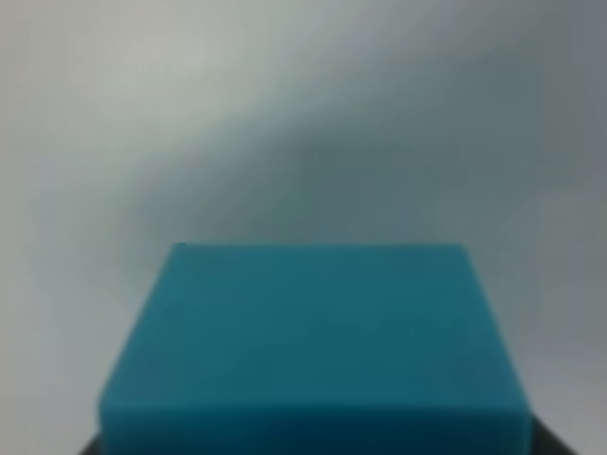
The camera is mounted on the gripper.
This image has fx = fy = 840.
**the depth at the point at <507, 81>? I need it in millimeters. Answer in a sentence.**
Relative to the camera, the point at <507, 81> sits at a depth of 160 millimetres.

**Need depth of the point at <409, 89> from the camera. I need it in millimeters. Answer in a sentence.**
The depth of the point at <409, 89> is 161 millimetres.

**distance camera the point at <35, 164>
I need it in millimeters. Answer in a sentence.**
The picture puts the point at <35, 164> at a depth of 165 millimetres.

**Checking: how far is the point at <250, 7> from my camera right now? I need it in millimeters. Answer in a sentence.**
The camera sees the point at <250, 7> at a depth of 155 millimetres.

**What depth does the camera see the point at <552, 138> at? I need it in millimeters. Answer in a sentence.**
The range from the camera to the point at <552, 138> is 163 millimetres.

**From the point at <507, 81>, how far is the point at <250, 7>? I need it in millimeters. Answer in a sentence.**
In the real scene, the point at <507, 81> and the point at <250, 7> are separated by 50 millimetres, point to point.

